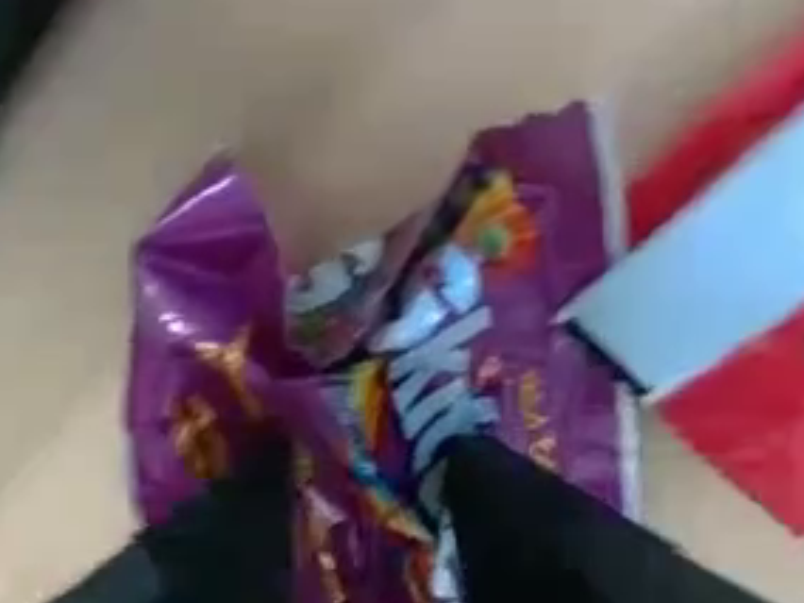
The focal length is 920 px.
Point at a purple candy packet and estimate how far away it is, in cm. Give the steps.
Position in the image: (389, 352)
Opposite edges: (137, 467), (621, 390)
Size in the image = √((621 - 137)² + (467 - 390)²) = 490 px
Physical size ≈ 5.3 cm
Depth = focal length × physical size / size in the image = 920 × 5.3 / 490 = 10.0 cm
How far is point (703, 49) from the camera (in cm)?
9.6
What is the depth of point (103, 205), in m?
0.122
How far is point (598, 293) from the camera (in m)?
0.095
